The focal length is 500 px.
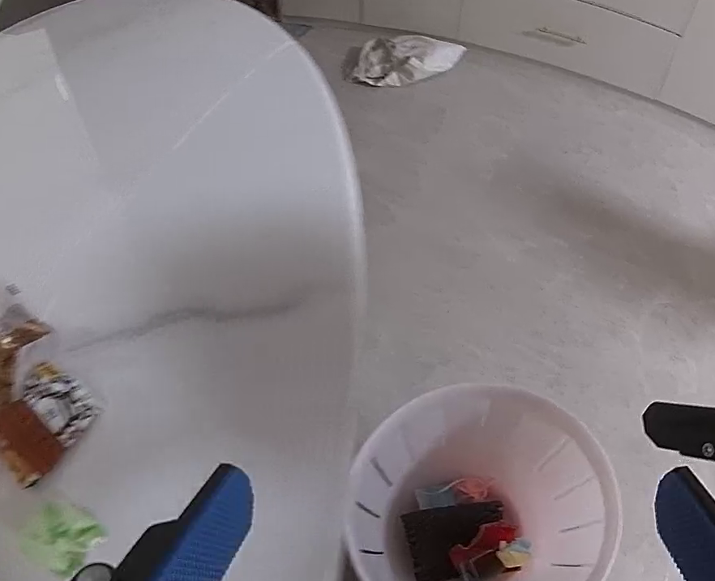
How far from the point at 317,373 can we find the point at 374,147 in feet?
4.28

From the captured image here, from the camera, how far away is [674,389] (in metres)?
0.96

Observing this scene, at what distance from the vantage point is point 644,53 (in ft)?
4.60

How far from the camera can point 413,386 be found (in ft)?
3.38

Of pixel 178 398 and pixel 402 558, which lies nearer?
pixel 178 398

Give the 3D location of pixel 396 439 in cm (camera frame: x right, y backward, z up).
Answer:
(3.6, -48.3, -14.9)

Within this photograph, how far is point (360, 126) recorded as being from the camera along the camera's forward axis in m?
1.53

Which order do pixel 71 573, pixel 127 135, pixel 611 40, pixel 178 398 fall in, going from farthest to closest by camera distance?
1. pixel 611 40
2. pixel 127 135
3. pixel 178 398
4. pixel 71 573

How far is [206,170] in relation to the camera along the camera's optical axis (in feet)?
1.10

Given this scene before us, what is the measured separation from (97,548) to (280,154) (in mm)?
267

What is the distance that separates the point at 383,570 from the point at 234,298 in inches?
13.45

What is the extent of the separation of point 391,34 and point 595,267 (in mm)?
1285

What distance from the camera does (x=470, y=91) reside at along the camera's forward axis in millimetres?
1601

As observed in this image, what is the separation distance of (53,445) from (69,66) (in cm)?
47.7

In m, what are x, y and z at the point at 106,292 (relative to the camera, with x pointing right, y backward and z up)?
(-0.158, -0.284, 0.002)

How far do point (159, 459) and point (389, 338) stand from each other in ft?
2.92

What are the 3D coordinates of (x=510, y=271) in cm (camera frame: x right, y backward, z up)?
(36.9, -117.2, 5.1)

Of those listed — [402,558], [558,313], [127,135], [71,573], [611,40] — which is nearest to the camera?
[71,573]

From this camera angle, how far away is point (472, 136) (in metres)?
1.46

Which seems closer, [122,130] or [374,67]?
[122,130]

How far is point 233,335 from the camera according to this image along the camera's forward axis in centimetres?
25.9

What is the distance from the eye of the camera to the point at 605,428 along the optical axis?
93.2 centimetres

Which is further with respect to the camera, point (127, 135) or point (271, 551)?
point (127, 135)
